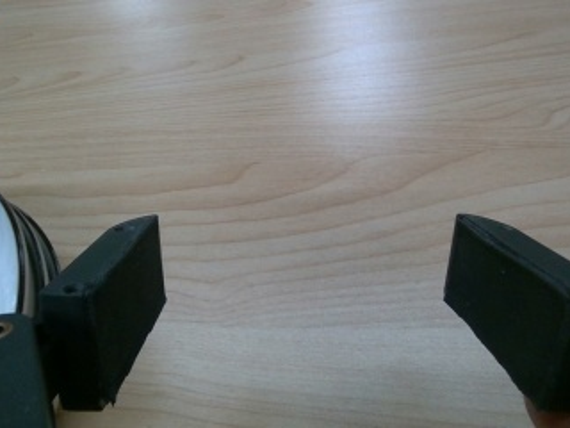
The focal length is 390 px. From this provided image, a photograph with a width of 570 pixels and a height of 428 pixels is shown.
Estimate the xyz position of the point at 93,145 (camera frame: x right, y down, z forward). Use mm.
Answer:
(-113, -40, 224)

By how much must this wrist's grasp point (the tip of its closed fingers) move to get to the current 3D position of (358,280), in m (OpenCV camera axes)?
(0.024, 0.021, 0.046)

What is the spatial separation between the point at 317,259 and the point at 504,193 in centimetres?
8.9

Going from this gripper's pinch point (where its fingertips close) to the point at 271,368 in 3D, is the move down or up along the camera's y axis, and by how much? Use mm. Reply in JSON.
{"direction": "down", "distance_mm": 50}

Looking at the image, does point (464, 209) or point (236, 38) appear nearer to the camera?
point (464, 209)

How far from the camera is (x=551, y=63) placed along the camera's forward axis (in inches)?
8.62

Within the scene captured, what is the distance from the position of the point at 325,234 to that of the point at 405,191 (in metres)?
0.044

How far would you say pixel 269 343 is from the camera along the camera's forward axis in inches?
5.79

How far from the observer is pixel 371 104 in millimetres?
217

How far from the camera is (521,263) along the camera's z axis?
0.073m

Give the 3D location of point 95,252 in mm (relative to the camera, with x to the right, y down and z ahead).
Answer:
(-38, 8, 75)

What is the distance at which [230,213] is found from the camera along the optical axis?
0.184m

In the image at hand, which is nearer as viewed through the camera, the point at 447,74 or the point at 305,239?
the point at 305,239

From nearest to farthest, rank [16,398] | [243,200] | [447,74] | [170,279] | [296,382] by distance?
[16,398] → [296,382] → [170,279] → [243,200] → [447,74]

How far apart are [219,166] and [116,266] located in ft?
0.445

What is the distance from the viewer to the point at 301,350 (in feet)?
0.473

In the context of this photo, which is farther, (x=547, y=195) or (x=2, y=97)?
(x=2, y=97)

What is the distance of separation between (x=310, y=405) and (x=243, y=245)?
71 mm

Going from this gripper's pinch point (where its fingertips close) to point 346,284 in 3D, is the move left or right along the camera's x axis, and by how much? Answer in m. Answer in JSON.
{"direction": "right", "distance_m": 0.019}

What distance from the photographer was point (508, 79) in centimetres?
21.6

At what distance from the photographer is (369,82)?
0.228 m

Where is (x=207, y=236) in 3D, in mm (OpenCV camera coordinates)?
(-36, 10, 178)

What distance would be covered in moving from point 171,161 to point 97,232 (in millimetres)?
53

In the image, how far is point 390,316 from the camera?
5.84 inches

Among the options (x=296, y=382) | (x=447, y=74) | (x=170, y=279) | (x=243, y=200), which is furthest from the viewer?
(x=447, y=74)

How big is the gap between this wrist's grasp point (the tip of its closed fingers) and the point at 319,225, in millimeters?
64

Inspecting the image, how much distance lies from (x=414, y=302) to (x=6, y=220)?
15.4 cm
